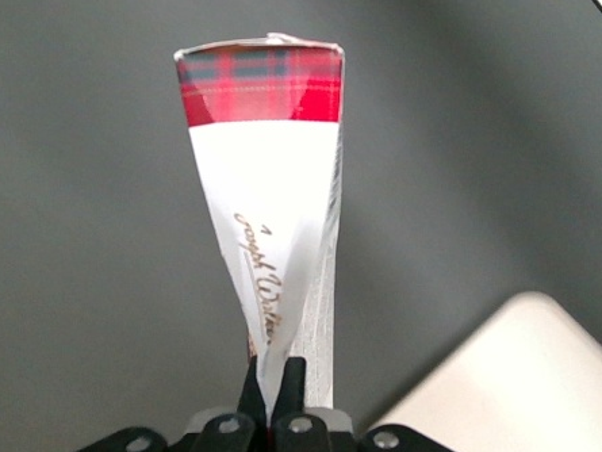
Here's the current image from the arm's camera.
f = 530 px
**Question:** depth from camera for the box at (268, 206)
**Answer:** About 139 millimetres.

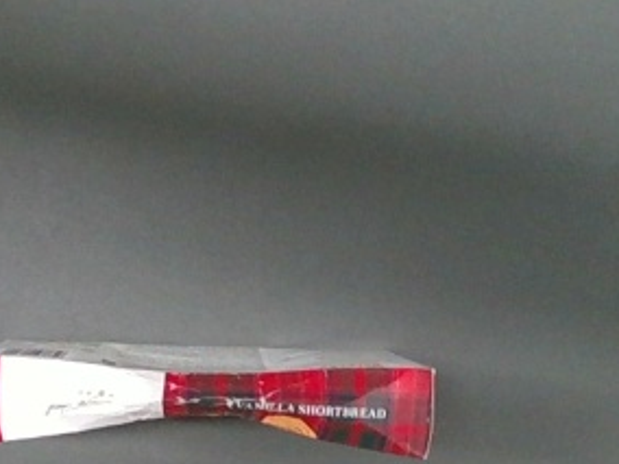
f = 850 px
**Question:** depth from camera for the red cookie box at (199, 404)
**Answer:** About 362 millimetres.

